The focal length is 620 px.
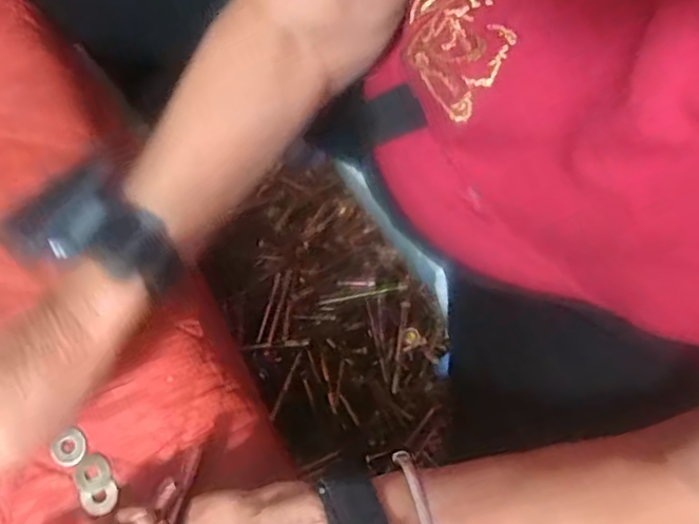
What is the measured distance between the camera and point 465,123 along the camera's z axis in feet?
1.068

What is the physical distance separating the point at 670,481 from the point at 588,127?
15.8cm

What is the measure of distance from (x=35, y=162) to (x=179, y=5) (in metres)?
0.181

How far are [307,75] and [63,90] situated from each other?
191mm

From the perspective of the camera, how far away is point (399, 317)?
742 millimetres

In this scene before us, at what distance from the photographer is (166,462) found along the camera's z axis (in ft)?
1.152

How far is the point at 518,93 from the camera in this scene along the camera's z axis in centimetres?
28.7

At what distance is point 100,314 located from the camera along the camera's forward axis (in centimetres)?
28.3

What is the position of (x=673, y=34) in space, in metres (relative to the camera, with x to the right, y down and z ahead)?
(0.101, -0.073, 0.224)

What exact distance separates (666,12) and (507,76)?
0.240 ft

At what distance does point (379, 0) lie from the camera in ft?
1.072

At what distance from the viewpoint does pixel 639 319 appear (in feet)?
1.116

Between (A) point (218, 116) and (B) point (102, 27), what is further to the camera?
(B) point (102, 27)

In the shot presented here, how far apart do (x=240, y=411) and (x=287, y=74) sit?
0.658 feet

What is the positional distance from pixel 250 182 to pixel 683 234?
0.663ft

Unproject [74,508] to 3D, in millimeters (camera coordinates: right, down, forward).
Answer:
(-162, 145, 337)

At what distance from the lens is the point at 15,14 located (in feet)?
1.365

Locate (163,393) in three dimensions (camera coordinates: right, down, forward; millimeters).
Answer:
(-113, 80, 357)

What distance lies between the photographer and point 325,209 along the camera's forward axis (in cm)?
80.1
